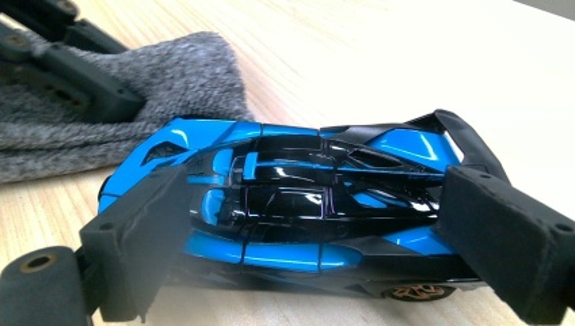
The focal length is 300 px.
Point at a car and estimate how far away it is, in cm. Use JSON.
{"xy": [313, 200], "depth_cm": 9.5}
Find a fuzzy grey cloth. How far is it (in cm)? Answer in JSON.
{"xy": [181, 71], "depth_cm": 13.7}
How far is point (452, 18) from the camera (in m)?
0.246
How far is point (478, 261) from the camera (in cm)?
7.0
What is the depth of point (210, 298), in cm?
10.6
